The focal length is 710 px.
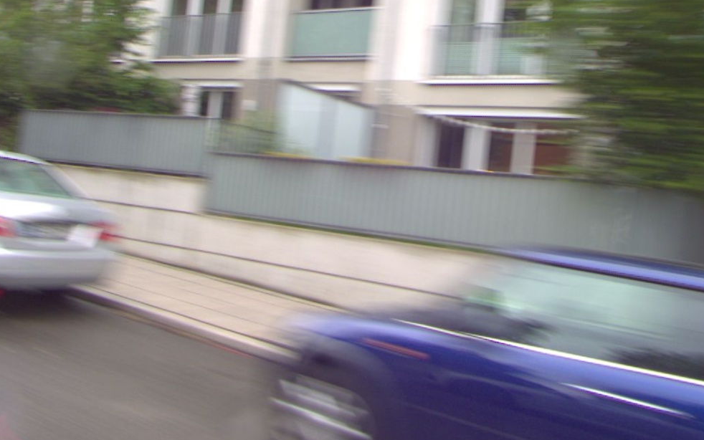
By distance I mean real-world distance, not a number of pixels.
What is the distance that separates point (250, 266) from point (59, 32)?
6.43 meters

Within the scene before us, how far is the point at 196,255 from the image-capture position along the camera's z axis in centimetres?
1043

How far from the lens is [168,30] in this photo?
17.9 m

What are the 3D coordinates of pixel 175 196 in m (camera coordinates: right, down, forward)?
(-2.64, -0.34, 10.76)

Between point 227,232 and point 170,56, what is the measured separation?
883cm

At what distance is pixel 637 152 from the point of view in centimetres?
702

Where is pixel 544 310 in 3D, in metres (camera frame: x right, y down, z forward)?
(1.24, 0.56, 4.51)

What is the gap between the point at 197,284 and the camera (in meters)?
9.29

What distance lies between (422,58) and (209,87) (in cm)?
568

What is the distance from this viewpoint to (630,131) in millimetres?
6909

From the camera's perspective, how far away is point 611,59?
685 centimetres

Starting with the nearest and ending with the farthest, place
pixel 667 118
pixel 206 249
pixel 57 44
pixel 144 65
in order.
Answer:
1. pixel 667 118
2. pixel 206 249
3. pixel 57 44
4. pixel 144 65

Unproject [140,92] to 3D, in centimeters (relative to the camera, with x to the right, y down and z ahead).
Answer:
(-472, -276, 1604)

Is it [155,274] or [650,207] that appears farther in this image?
[155,274]

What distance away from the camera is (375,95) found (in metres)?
13.9

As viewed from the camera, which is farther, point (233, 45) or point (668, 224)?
point (233, 45)

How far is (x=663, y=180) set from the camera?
678 centimetres

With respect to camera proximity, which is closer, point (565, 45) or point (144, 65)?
point (565, 45)

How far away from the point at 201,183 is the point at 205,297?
250 cm

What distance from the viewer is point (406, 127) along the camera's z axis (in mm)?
13513

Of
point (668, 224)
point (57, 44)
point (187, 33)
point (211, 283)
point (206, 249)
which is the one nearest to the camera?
point (668, 224)

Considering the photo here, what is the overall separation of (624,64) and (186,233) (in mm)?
6471

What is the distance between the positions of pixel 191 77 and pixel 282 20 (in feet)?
9.31
